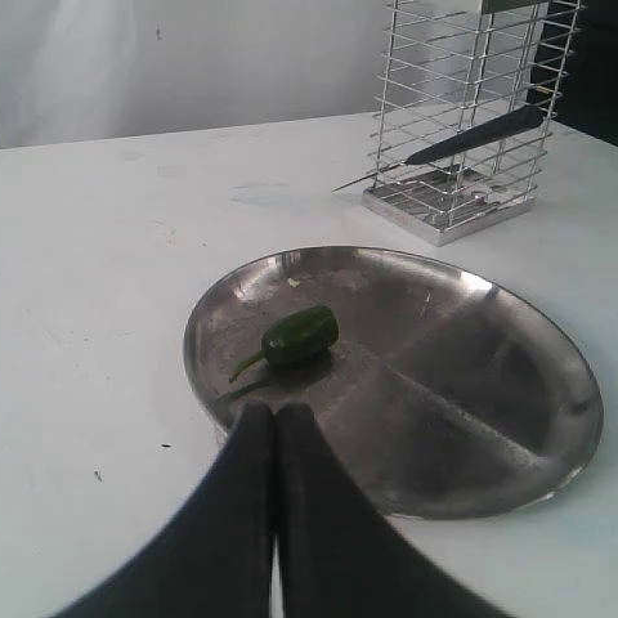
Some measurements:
<question>Suppose the plate at x=462, y=412 gets bumped rightward in the photo. Does that move it toward the centre?</question>
<answer>No.</answer>
<question>Suppose the planner flips the frame vertically. Which side, left or right, holds the plate at x=462, y=412?</question>
<answer>Right.</answer>
